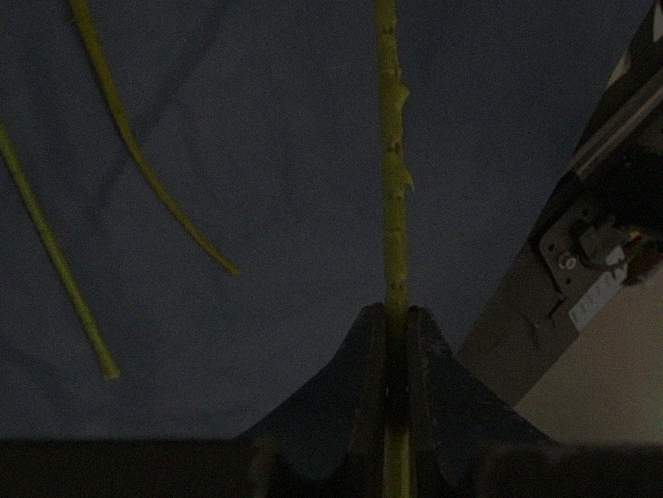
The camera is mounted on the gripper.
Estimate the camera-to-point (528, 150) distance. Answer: about 45.6 centimetres
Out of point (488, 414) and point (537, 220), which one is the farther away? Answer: point (537, 220)
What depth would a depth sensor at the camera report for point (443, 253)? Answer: about 45.1 centimetres
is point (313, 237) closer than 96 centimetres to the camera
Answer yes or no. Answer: yes
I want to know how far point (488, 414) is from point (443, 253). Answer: about 37.2 centimetres
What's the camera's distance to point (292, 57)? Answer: about 36.5 centimetres
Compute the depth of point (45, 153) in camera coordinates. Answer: about 32.9 centimetres
